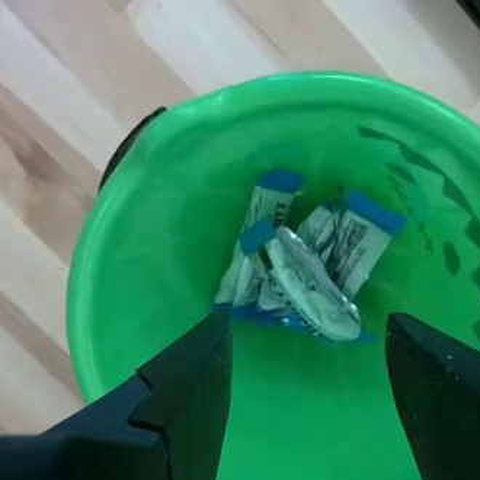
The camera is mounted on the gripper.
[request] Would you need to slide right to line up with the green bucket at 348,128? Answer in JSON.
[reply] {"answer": true}
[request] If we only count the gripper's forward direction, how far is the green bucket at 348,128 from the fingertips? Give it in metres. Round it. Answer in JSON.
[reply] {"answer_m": 0.08}
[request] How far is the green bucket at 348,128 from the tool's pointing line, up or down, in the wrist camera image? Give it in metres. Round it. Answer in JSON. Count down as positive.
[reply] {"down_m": -0.04}
